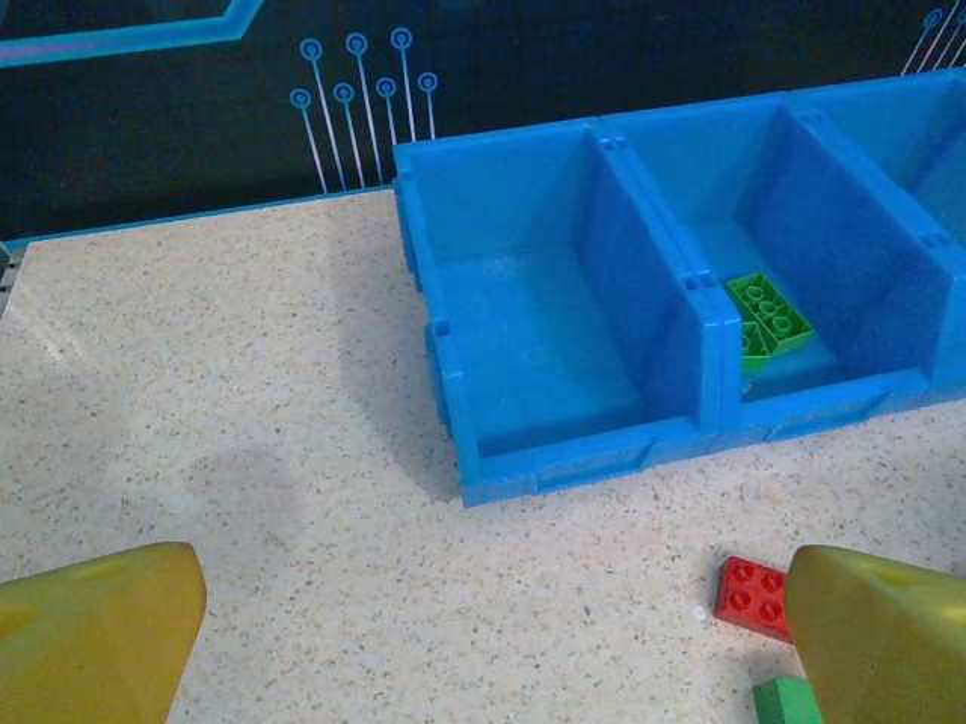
Looking down from my wrist, is the tray @ (559, 453) off to my left? (Y/N) Answer: N
Would moving the gripper 0.1 m in its pointing direction leave it still before the tray @ (559, 453)? (Y/N) Answer: Y
